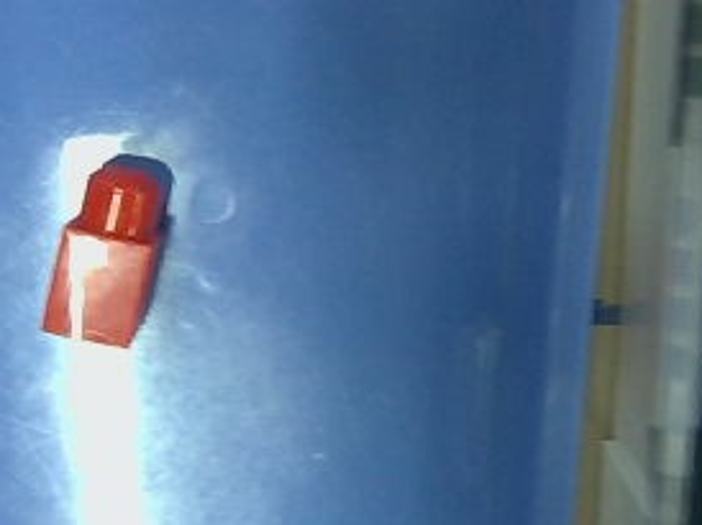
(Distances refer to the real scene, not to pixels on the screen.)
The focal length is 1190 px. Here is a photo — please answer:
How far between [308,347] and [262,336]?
17 mm

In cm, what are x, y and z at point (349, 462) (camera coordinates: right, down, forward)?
(-0.1, 7.4, 44.3)

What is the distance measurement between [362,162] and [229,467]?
0.124m

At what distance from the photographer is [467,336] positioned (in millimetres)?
436

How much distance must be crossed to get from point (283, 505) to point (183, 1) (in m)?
0.188

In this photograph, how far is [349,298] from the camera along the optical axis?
0.431m

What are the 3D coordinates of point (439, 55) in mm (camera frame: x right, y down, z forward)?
(31, -73, 415)

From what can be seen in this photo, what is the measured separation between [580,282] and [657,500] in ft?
0.416

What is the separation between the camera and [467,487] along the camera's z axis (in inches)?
17.64

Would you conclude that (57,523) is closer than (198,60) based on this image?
No

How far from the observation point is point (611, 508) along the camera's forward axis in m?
0.455

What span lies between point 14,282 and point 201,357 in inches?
2.83

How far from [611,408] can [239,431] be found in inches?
5.45

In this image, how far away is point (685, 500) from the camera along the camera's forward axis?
0.275 meters

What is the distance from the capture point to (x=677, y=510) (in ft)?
0.917

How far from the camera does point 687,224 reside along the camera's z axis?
26.7 cm

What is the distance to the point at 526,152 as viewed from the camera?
16.54 inches

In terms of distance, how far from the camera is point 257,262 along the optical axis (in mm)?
427

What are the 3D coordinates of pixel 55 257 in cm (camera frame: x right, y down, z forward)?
(-9.8, -0.2, 39.1)
